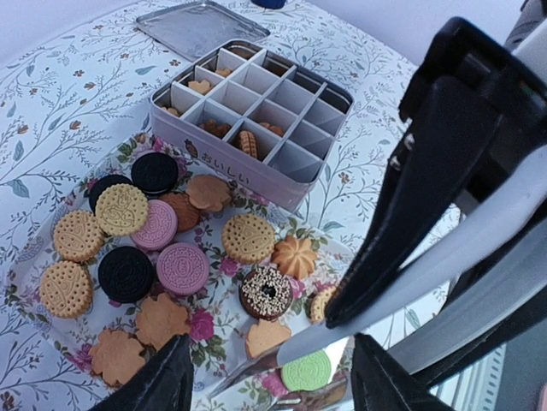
### Which way would a fan aimed from the tan flower-shaped cookie @ [162, 318] at the tan leaf-shaped cookie @ [265, 334] push the air, right or left as seen by the camera?
right

### If the wrist rolled 180 degrees so the camera is upside down, would the tan flower-shaped cookie @ [162, 318] show up to the right or left of the tan leaf-shaped cookie @ [265, 334]?
right

